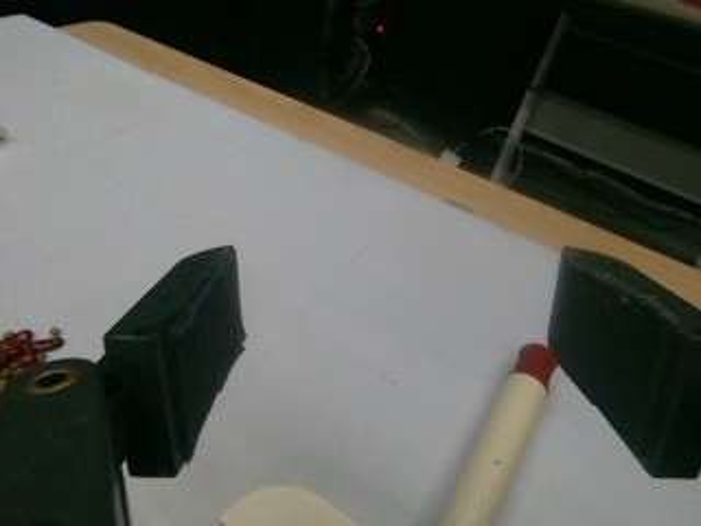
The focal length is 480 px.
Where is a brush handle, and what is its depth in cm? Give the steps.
Pixel: (480, 492)
Edge pixels: (482, 431), (522, 449)
Size in the image = sqrt((522 - 482)^2 + (449 - 431)^2) = 44 px
Actual size: about 2.1 cm
Depth = focal length * actual size / size in the image = 480 * 2.1 / 44 = 22.9 cm
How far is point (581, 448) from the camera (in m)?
0.250
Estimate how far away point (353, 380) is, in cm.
25.9
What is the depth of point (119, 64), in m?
0.492
